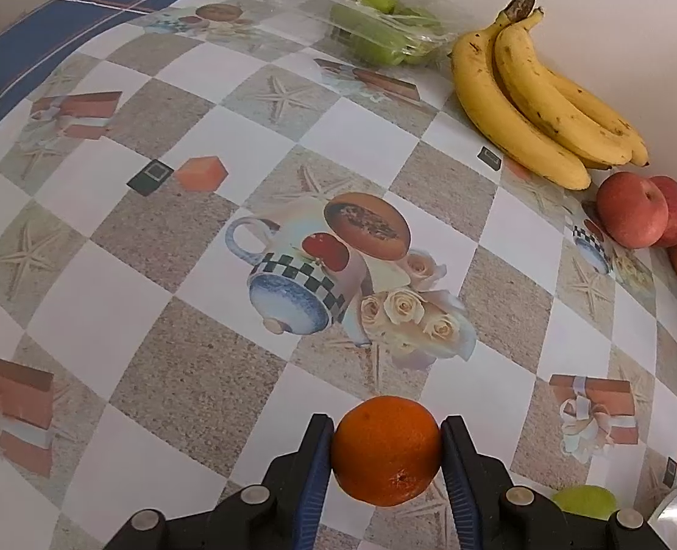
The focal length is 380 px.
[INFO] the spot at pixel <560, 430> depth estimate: 185 millimeters.
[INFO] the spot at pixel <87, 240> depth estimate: 175 millimeters.
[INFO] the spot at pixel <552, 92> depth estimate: 244 millimeters.
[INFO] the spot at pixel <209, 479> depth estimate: 140 millimeters.
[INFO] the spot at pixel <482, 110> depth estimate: 270 millimeters.
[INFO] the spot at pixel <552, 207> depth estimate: 269 millimeters.
